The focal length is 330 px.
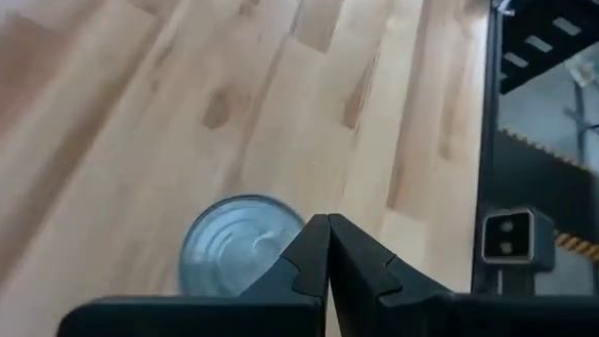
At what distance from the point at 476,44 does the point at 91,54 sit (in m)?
0.398

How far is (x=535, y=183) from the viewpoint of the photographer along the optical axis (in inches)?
63.86

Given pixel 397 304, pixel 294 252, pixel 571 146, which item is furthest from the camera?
pixel 571 146

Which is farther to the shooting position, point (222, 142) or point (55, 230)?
point (222, 142)

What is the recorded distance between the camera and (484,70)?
0.383m

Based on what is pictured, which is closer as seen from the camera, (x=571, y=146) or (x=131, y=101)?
(x=131, y=101)

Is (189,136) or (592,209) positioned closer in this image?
(189,136)

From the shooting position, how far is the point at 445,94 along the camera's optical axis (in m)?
0.347

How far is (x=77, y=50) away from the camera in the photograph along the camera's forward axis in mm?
235

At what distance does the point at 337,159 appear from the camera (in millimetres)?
279

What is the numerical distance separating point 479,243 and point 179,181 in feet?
0.843

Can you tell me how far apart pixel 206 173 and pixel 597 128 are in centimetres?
261.5

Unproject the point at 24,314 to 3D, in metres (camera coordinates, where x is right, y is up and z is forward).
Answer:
(-0.152, -0.081, 0.180)

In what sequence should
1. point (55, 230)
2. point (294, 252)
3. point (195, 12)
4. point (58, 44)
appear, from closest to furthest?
point (294, 252) → point (55, 230) → point (58, 44) → point (195, 12)

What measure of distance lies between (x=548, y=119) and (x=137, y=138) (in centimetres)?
227.8

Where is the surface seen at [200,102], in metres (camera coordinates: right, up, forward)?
(-0.076, 0.050, 0.254)

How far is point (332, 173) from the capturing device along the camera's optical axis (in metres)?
0.272

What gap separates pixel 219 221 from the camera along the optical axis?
0.719ft

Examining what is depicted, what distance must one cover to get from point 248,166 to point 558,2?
0.558 meters

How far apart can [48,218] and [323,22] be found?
0.275 metres

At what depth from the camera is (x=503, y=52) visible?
0.591 metres

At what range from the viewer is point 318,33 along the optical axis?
31.6 cm

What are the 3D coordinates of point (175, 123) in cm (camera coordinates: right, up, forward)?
(-9.1, 3.3, 24.3)
